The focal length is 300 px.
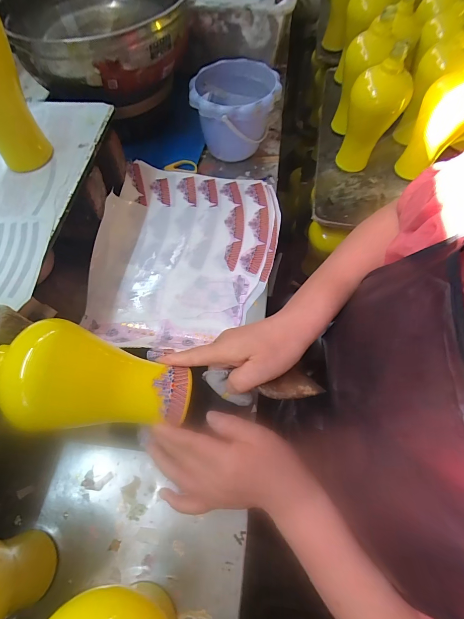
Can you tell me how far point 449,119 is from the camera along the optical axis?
23.67 inches

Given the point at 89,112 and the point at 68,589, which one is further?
the point at 89,112

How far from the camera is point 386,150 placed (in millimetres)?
778

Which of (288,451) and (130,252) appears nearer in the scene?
(288,451)

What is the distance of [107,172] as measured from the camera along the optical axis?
0.469 metres

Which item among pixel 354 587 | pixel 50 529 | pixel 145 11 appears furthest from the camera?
pixel 145 11

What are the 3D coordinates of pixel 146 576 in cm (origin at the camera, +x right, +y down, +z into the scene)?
(-9.6, 29.5, 29.4)

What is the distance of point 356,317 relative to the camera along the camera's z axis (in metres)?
0.307

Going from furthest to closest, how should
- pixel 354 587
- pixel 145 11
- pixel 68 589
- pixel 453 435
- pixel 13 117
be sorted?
1. pixel 145 11
2. pixel 13 117
3. pixel 68 589
4. pixel 354 587
5. pixel 453 435

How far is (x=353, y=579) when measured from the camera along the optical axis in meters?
0.249

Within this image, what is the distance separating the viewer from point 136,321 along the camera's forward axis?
1.423 ft

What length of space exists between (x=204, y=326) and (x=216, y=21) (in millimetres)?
706

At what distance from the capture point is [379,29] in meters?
0.656

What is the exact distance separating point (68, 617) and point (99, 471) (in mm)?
178

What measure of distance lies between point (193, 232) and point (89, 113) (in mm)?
239

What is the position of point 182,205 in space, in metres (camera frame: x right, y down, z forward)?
(-0.099, -0.192, 0.568)

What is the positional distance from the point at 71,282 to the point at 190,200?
0.868ft

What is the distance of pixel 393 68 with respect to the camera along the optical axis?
1.903ft

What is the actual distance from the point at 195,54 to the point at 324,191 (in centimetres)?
47.5

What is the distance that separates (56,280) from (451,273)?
516mm

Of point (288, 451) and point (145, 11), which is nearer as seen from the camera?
point (288, 451)

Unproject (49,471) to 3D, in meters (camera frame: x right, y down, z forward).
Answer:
(-0.238, 0.210, 0.345)

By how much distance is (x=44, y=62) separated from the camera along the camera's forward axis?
46.7 cm
